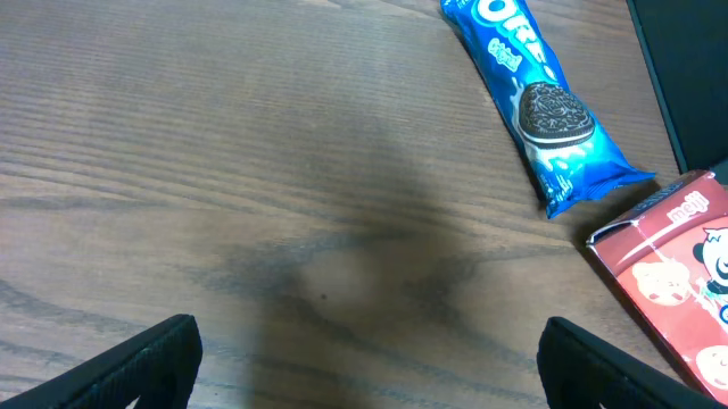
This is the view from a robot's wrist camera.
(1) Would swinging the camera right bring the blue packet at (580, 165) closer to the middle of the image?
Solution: yes
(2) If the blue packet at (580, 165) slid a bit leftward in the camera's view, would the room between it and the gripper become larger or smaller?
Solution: smaller
